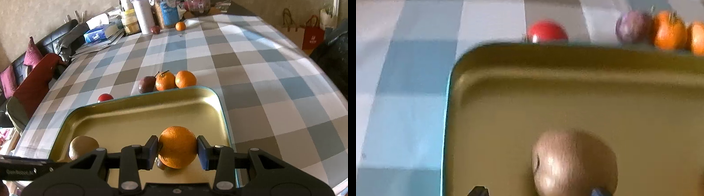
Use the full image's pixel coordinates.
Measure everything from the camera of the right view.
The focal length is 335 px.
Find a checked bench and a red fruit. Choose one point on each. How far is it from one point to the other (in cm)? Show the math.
Checked bench: pixel (361, 49), depth ≈ 26.5 cm
Red fruit: pixel (547, 32), depth ≈ 27.1 cm
Offset across the image ≈ 16.7 cm
Depth offset = 27.1 - 26.5 = 0.6 cm
Distance = √(offset across the image² + depth offset²) = √(16.7² + 0.6²) = 16.7 cm
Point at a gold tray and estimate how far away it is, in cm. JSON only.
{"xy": [629, 93], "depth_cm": 28.0}
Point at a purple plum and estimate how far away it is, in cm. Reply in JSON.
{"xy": [632, 27], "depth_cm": 30.3}
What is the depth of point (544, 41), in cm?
25.3
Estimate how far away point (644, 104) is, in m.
0.277
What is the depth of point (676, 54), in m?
0.280
